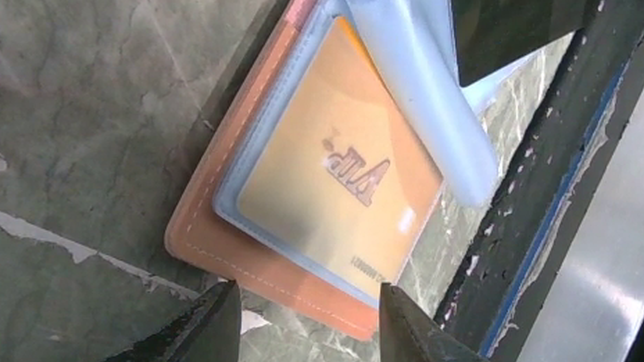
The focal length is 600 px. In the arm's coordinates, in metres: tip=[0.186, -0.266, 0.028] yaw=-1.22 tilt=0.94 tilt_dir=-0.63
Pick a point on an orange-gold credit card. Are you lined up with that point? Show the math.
Orange-gold credit card: at (332, 197)
Where the gripper would land if lowered straight down: (267, 275)
Error right in the image ~ 0.021 m
Error up in the image ~ 0.018 m
Image right, in the arm's axes = (cos(yaw), sin(yaw)) = (cos(-1.22), sin(-1.22)) = (0.344, -0.939)
Image up, in the arm's axes = (-sin(yaw), cos(yaw)) = (0.939, 0.344)
Move = error right * image right + error up * image up = 0.021 * (0.344, -0.939) + 0.018 * (0.939, 0.344) = (0.024, -0.014) m
Target = tip + move = (0.186, -0.266) + (0.024, -0.014) = (0.210, -0.280) m
Distance to move = sqrt(0.024**2 + (-0.014)**2) = 0.028 m
Lined up (within 0.02 m)? 0.028 >= 0.02, so no
